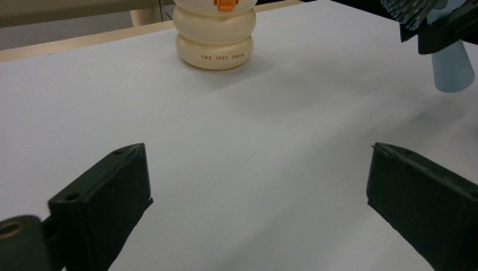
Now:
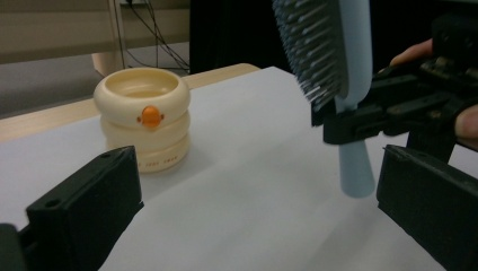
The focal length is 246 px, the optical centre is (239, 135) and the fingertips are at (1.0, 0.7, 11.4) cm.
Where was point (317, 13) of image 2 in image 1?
out of view
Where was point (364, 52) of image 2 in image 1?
out of view
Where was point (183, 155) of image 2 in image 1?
[248, 56]
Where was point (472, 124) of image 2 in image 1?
out of view
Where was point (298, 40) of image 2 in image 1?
out of view
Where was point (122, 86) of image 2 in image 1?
out of view
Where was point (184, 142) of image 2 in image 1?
[249, 43]
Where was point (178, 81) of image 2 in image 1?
out of view
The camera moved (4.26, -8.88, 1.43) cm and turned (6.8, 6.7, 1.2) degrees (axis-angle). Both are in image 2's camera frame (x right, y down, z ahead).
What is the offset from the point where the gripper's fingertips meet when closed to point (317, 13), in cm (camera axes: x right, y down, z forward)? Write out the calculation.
Same point in image 1: out of view, so can't triangulate
Estimated depth ≈ 12.3 cm
Right of the camera = (x - centre x) × depth / focal length = (317 - 239) × 12.3 / 246 = 3.9 cm
Down from the camera = (y - centre y) × depth / focal length = (13 - 135) × 12.3 / 246 = -6.1 cm
From the fingertips = (right, down, depth) - fingertips = (3.9, -6.1, 12.3) - (1.0, 0.7, 11.4) = (2.9, -6.8, 0.9) cm
Would closing now pinch that exact spot? no
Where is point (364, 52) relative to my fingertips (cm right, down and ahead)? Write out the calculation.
Same point in image 1: out of view, so can't triangulate
Estimated depth ≈ 12.7 cm
Right of the camera = (x - centre x) × depth / focal length = (364 - 239) × 12.7 / 246 = 6.5 cm
Down from the camera = (y - centre y) × depth / focal length = (52 - 135) × 12.7 / 246 = -4.3 cm
From the fingertips = (right, down, depth) - fingertips = (6.5, -4.3, 12.7) - (1.0, 0.7, 11.4) = (5.5, -5.0, 1.3) cm
Would closing now pinch that exact spot? no
